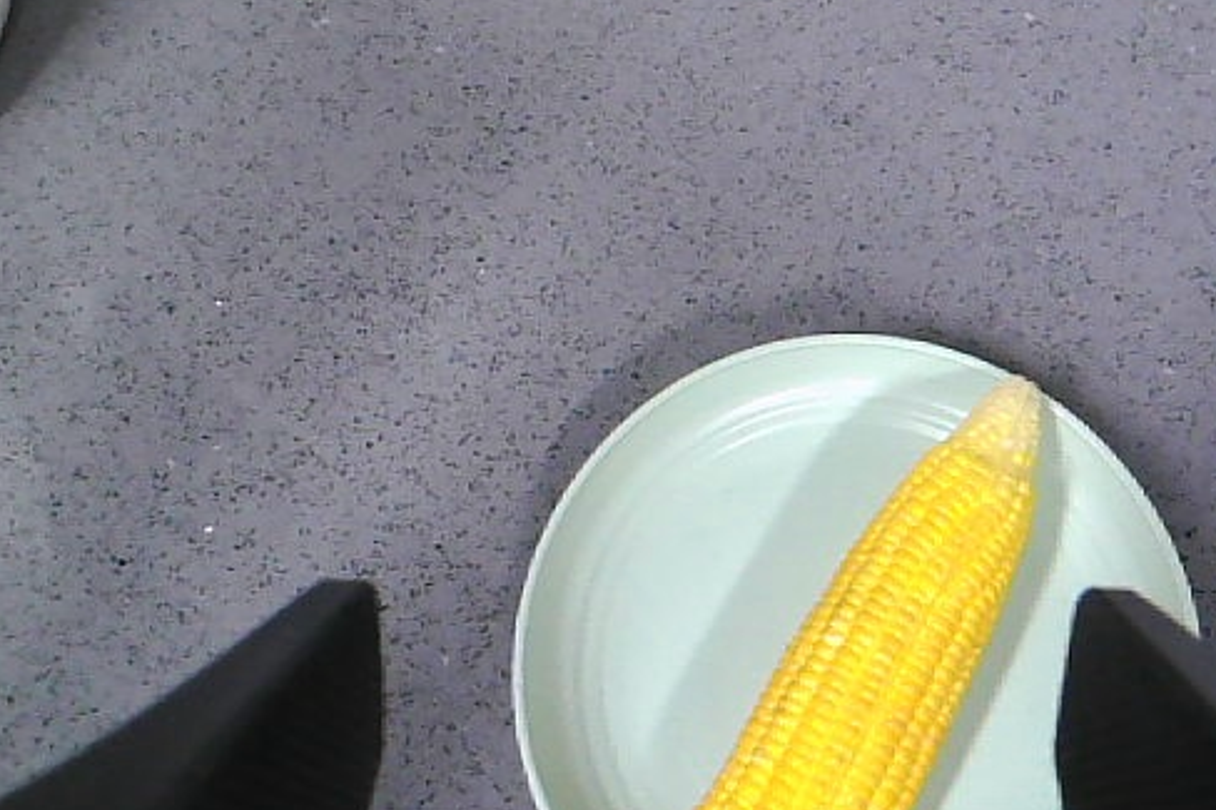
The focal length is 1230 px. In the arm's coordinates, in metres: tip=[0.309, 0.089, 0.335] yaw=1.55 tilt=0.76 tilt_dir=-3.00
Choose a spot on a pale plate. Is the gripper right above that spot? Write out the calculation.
Pale plate: pixel (696, 537)
Where the gripper would land: (849, 796)
Offset right in the picture ≈ -0.049 m
Offset up in the picture ≈ 0.080 m
Picture right, in the arm's axes = (cos(yaw), sin(yaw)) = (cos(1.55), sin(1.55)) = (0.021, 1.000)
Picture up, in the arm's axes = (-sin(yaw), cos(yaw)) = (-1.000, 0.021)
Move = offset right · picture right + offset up · picture up = -0.049 · (0.021, 1.000) + 0.080 · (-1.000, 0.021) = (-0.081, -0.047) m
New position = tip + move = (0.309, 0.089) + (-0.081, -0.047) = (0.228, 0.042) m
Distance to move = √((-0.081)² + (-0.047)²) = 0.094 m
Lined up (within 0.02 m)? 0.094 ≥ 0.02, so no
